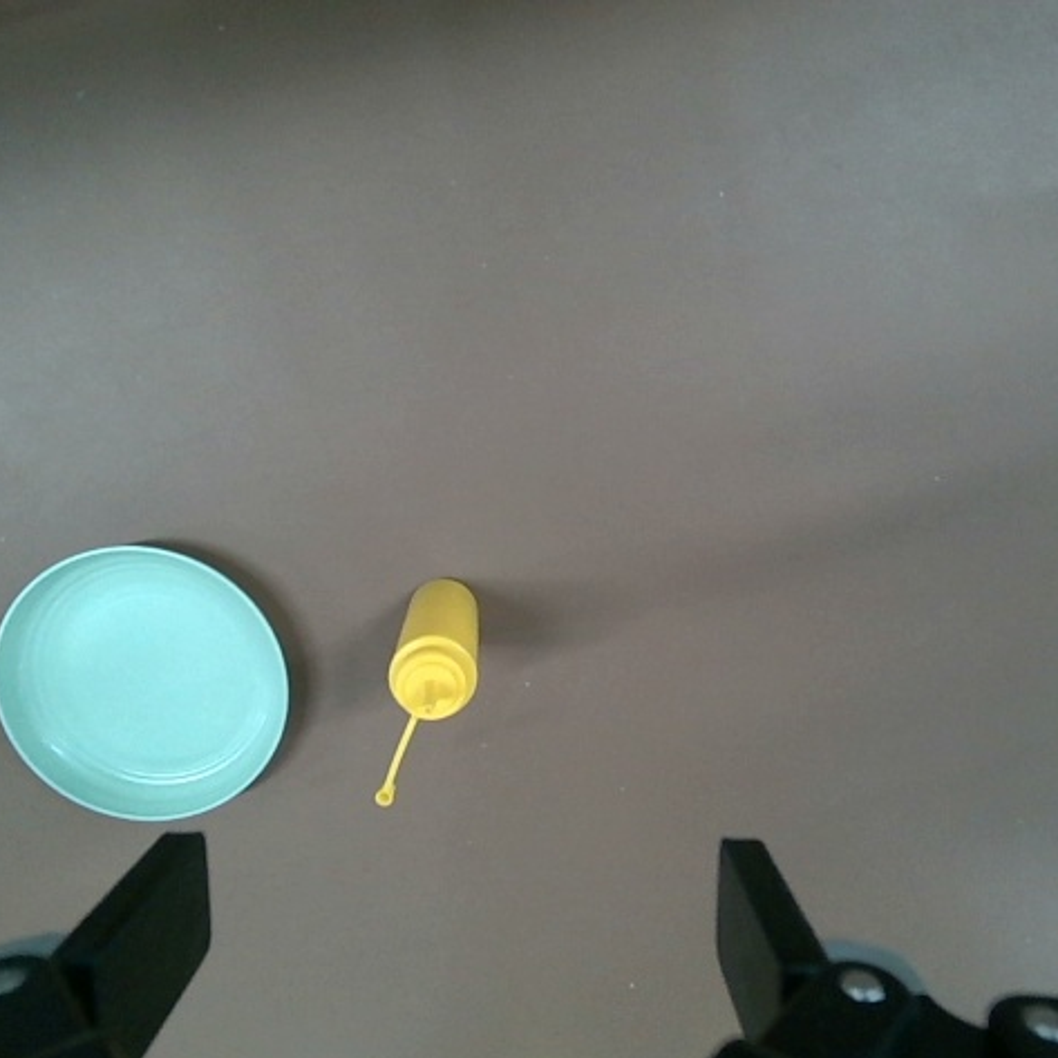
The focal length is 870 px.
Input: Does the plate at column 137, row 669 stretch wider than 9 centimeters?
Output: yes
